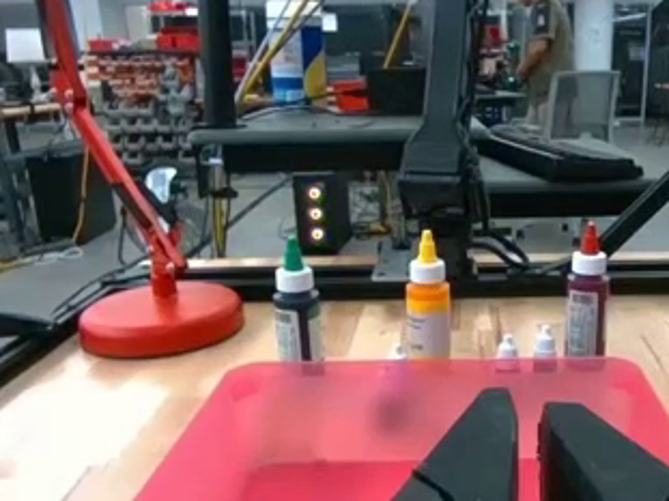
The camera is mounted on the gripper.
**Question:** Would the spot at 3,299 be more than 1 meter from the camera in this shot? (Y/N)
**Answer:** Y.

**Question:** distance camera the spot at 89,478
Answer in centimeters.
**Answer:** 51.0 centimeters.

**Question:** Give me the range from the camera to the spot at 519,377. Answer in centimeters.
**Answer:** 42.1 centimeters.

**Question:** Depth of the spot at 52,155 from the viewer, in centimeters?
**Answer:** 418.9 centimeters.

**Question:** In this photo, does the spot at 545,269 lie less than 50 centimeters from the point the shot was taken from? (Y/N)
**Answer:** N.

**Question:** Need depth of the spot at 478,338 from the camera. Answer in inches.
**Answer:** 27.5 inches.

